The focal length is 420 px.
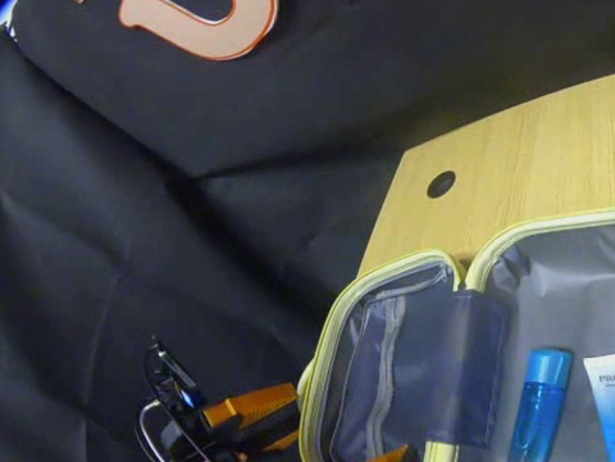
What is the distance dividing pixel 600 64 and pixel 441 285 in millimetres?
365

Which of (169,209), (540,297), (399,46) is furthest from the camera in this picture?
(169,209)

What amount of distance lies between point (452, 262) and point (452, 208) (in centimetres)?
16.2

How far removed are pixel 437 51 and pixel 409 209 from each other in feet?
0.886

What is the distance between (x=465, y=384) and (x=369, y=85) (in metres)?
0.474

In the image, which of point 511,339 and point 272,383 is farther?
point 272,383

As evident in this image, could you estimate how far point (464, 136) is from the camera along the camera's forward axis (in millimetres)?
607

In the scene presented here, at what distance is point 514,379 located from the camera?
0.952ft

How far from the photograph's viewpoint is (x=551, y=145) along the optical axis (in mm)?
432

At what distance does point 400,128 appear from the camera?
657mm

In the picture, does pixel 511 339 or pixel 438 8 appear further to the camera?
pixel 438 8

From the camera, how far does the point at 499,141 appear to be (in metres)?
0.524

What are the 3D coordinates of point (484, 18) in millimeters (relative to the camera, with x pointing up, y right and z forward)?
(279, 164, 383)

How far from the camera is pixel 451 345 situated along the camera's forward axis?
0.307 meters

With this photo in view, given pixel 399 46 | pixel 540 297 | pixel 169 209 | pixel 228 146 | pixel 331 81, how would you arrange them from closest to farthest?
pixel 540 297, pixel 399 46, pixel 331 81, pixel 228 146, pixel 169 209

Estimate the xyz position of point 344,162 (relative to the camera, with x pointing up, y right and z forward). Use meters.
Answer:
(0.150, 0.065, 0.802)

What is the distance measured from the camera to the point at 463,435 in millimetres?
259

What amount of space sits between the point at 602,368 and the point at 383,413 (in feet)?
0.763

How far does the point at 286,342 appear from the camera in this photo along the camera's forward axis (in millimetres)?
1098

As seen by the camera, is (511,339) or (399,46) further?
(399,46)

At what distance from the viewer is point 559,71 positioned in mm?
415

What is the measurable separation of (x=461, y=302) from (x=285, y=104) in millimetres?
497

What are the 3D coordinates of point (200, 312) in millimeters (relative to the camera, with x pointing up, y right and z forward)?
(-215, -289, 1027)
